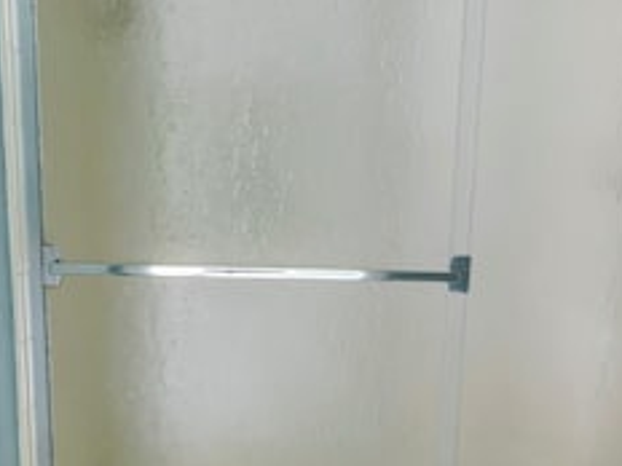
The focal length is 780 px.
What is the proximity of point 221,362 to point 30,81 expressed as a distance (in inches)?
22.4

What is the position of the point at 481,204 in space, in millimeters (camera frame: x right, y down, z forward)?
(313, -44, 1438)

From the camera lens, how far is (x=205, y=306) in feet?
4.62

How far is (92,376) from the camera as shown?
55.1 inches

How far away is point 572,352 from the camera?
58.0 inches

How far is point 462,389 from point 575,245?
34 cm

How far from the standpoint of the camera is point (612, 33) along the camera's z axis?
1459 millimetres

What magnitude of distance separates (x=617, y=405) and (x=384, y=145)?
0.69 meters

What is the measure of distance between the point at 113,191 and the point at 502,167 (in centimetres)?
69

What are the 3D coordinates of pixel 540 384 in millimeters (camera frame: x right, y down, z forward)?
(446, 297, 1468)

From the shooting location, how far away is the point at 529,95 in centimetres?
144

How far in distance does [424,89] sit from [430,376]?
0.52m

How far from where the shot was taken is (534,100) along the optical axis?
1.44 m

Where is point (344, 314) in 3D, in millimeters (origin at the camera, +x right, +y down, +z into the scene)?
(63, 157, 1429)

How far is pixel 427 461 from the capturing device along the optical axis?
1455mm

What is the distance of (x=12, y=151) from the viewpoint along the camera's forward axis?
4.32ft

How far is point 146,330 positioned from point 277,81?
50cm

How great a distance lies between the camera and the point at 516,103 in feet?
4.72
